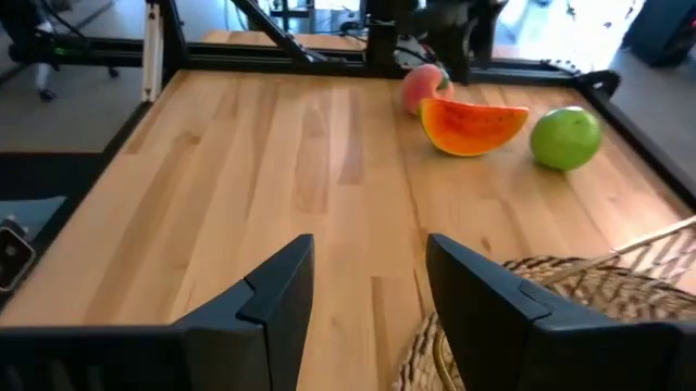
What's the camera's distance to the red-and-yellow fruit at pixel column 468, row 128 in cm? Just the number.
46
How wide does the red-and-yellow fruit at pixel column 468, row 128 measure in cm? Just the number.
7
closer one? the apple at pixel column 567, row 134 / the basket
basket
